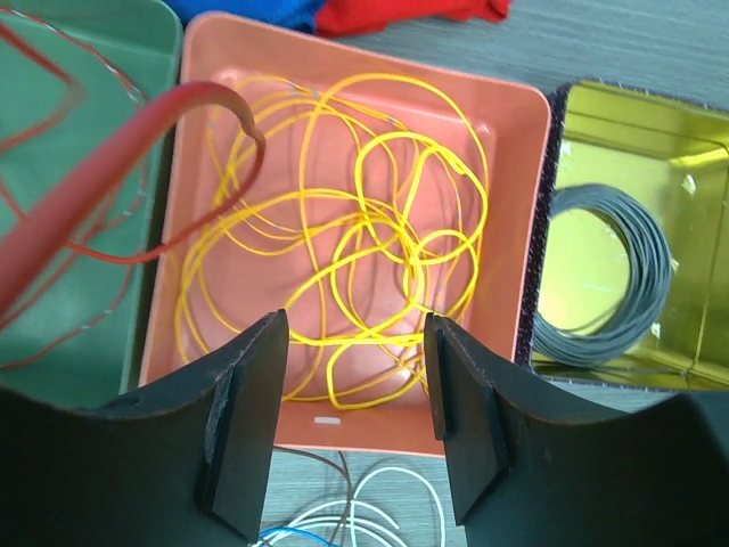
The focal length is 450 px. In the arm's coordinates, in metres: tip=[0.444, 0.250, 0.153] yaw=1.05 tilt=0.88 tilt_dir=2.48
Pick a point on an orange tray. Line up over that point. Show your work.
Orange tray: at (229, 48)
Going straight down, the gripper lands at: (328, 300)
Gap right in the picture ≈ -0.054 m
Gap up in the picture ≈ 0.130 m
Picture right, in the arm's axes = (cos(yaw), sin(yaw)) = (cos(1.05), sin(1.05)) = (0.498, 0.867)
Picture up, in the arm's axes = (-sin(yaw), cos(yaw)) = (-0.867, 0.498)
Move = gap right × picture right + gap up × picture up = -0.054 × (0.498, 0.867) + 0.130 × (-0.867, 0.498) = (-0.140, 0.018) m
New position = tip + move = (0.444, 0.250) + (-0.140, 0.018) = (0.304, 0.268) m
Distance to move = √((-0.140)² + 0.018²) = 0.141 m
Lined up before the move (within 0.02 m)? 0.141 ≥ 0.02, so no
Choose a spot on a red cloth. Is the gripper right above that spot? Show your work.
Red cloth: at (343, 17)
Going straight down, the gripper lands at: (328, 300)
Gap right in the picture ≈ 0.005 m
Gap up in the picture ≈ 0.156 m
Picture right, in the arm's axes = (cos(yaw), sin(yaw)) = (cos(1.05), sin(1.05)) = (0.498, 0.867)
Picture up, in the arm's axes = (-sin(yaw), cos(yaw)) = (-0.867, 0.498)
Move = gap right × picture right + gap up × picture up = 0.005 × (0.498, 0.867) + 0.156 × (-0.867, 0.498) = (-0.133, 0.082) m
New position = tip + move = (0.444, 0.250) + (-0.133, 0.082) = (0.311, 0.332) m
Distance to move = √((-0.133)² + 0.082²) = 0.156 m
Lined up (within 0.02 m)? 0.156 ≥ 0.02, so no
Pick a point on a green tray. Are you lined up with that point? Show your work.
Green tray: at (138, 34)
Going straight down, the gripper lands at: (328, 300)
Gap right in the picture ≈ -0.101 m
Gap up in the picture ≈ 0.140 m
Picture right, in the arm's axes = (cos(yaw), sin(yaw)) = (cos(1.05), sin(1.05)) = (0.498, 0.867)
Picture up, in the arm's axes = (-sin(yaw), cos(yaw)) = (-0.867, 0.498)
Move = gap right × picture right + gap up × picture up = -0.101 × (0.498, 0.867) + 0.140 × (-0.867, 0.498) = (-0.172, -0.018) m
New position = tip + move = (0.444, 0.250) + (-0.172, -0.018) = (0.272, 0.232) m
Distance to move = √((-0.172)² + (-0.018)²) = 0.173 m
Lined up (within 0.02 m)? 0.173 ≥ 0.02, so no
